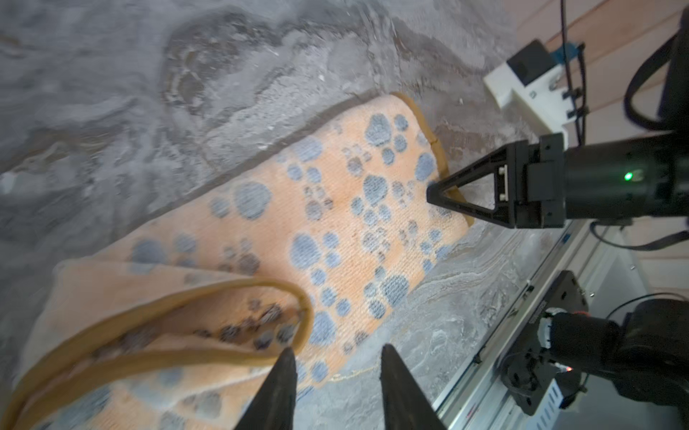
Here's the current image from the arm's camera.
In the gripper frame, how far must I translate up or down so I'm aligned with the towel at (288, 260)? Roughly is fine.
down by 2 cm

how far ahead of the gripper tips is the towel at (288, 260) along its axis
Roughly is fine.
9 cm

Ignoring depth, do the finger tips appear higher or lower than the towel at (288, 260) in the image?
lower

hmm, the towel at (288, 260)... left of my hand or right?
left

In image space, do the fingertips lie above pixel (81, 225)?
no

